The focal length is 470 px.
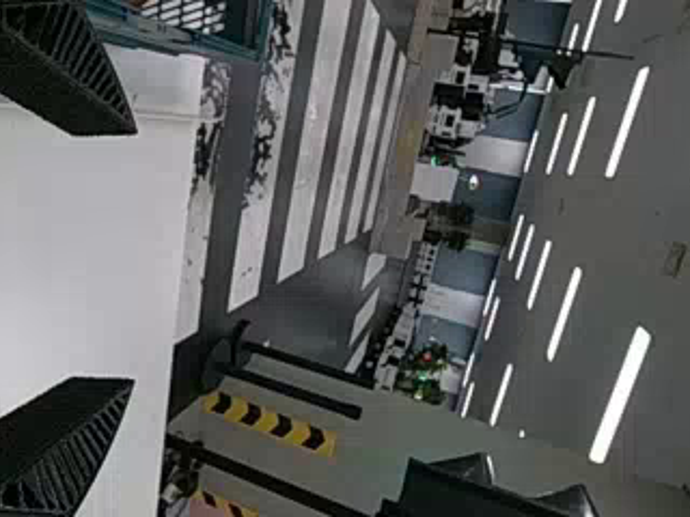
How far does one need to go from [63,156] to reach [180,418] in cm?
230.2

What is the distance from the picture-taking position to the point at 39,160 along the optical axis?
412mm

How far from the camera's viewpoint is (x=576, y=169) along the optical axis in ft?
25.31

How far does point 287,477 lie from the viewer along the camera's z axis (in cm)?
236.8

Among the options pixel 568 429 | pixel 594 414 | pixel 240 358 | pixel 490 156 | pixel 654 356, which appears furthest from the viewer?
pixel 490 156

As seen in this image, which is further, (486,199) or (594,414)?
(486,199)

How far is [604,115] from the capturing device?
22.639 ft

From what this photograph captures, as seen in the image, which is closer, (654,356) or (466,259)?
(654,356)

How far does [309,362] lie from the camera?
2.91m

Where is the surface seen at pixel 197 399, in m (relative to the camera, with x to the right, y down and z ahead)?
(-0.844, 0.805, 2.593)

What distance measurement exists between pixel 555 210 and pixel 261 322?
692.1cm

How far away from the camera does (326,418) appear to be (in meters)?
2.74

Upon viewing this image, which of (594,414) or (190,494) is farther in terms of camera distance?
(594,414)

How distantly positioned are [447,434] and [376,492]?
0.73 m

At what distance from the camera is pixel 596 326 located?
16.302 ft

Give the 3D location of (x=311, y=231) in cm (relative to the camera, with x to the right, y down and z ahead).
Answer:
(-28.9, -22.5, 388.7)

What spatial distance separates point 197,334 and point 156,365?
179.9cm

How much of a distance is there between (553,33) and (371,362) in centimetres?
962.8

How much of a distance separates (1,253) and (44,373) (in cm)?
15.4

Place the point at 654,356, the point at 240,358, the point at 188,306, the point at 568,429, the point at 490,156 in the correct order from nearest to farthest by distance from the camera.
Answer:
the point at 188,306 < the point at 240,358 < the point at 654,356 < the point at 568,429 < the point at 490,156

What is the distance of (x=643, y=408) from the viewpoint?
353.6 centimetres

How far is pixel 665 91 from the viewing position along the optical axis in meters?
4.82

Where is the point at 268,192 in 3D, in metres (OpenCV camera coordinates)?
(-0.476, -0.404, 2.838)
